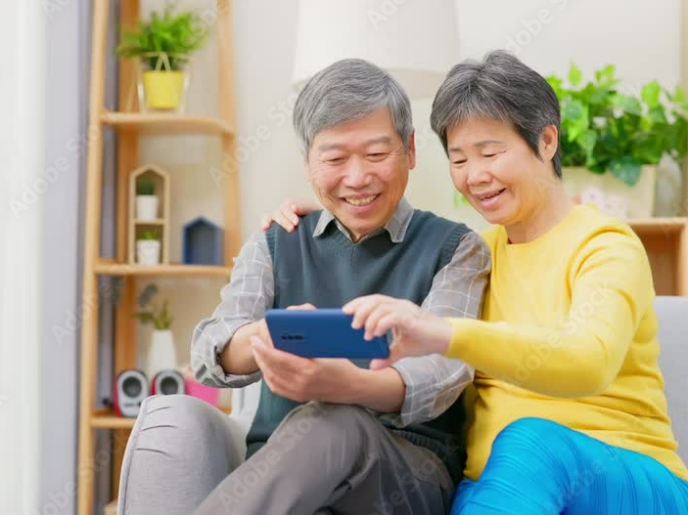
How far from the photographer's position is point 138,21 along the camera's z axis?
3.06m

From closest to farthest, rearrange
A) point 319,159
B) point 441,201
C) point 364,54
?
point 319,159 → point 364,54 → point 441,201

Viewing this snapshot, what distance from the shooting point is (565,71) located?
304 cm

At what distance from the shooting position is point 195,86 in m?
3.19

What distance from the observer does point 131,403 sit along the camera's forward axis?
9.42ft

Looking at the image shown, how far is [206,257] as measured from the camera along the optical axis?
3.05 m

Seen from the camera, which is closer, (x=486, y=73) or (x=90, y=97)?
(x=486, y=73)

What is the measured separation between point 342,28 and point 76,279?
104cm

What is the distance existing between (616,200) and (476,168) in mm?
1357

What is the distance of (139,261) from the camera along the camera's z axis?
2.99 m

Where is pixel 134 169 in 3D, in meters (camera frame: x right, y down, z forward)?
(-0.64, -0.27, 3.18)

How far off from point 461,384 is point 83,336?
163cm

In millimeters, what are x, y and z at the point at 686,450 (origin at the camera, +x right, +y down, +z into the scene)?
(620, 349, 1901)

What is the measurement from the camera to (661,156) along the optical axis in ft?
9.02

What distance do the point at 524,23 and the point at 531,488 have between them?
6.92ft

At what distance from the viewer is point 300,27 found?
2.66 m

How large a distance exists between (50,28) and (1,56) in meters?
0.34

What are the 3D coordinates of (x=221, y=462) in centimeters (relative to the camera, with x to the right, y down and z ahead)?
(-18, 30, 150)

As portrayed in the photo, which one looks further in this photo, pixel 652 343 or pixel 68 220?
pixel 68 220

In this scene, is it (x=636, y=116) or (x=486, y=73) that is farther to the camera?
(x=636, y=116)

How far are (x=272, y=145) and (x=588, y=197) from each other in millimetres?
971

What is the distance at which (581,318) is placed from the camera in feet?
4.22

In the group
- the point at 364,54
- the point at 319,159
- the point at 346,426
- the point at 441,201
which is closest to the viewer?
the point at 346,426
